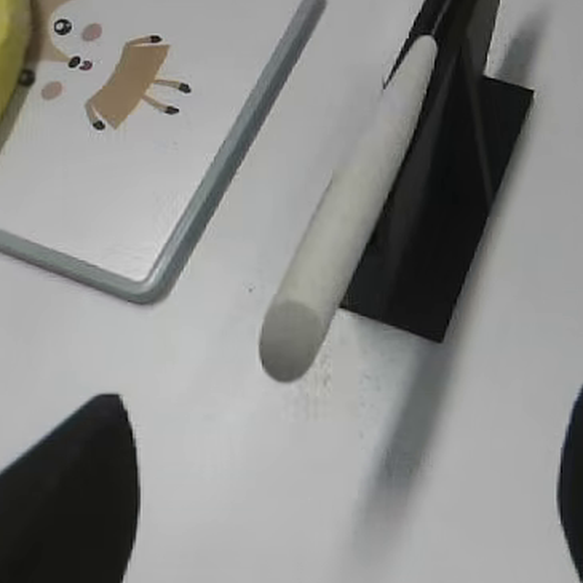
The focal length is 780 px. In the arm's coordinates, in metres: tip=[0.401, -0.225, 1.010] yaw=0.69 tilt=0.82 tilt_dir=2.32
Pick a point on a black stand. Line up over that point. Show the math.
Black stand: at (419, 254)
Going straight down, the gripper lands at: (377, 555)
Error right in the picture ~ 0.024 m
Error up in the picture ~ 0.139 m
Picture right, in the arm's axes = (cos(yaw), sin(yaw)) = (cos(0.69), sin(0.69)) = (0.771, 0.637)
Picture up, in the arm's axes = (-sin(yaw), cos(yaw)) = (-0.637, 0.771)
Move = error right * picture right + error up * picture up = 0.024 * (0.771, 0.637) + 0.139 * (-0.637, 0.771) = (-0.070, 0.122) m
New position = tip + move = (0.401, -0.225) + (-0.070, 0.122) = (0.331, -0.103) m
Distance to move = sqrt((-0.070)**2 + 0.122**2) = 0.141 m
Lined up before moving (within 0.02 m)? 0.141 >= 0.02, so no
